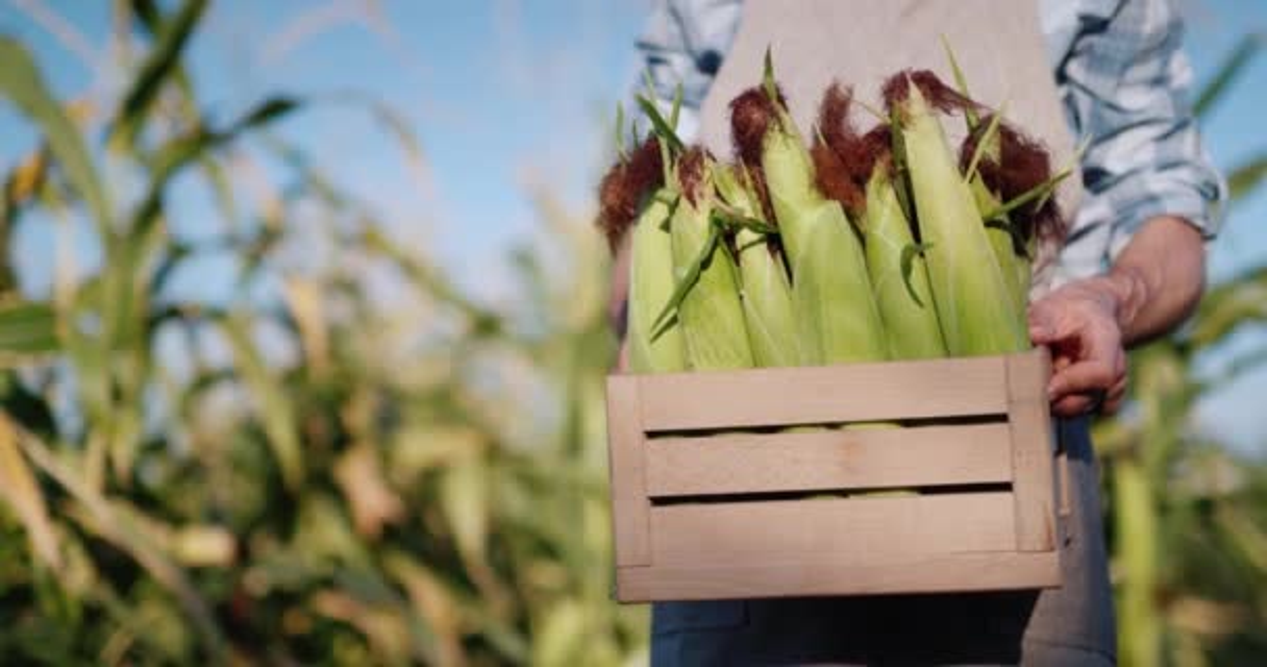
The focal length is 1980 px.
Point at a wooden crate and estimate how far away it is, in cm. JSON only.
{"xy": [795, 480], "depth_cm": 149.5}
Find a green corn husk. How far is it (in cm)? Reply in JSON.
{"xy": [957, 244], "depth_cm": 150.7}
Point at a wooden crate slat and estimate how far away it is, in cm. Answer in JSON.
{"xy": [842, 578], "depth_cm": 149.0}
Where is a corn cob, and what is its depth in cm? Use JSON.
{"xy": [811, 238], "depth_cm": 151.8}
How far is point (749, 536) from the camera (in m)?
1.509
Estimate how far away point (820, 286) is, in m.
1.520
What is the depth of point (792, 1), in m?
1.719
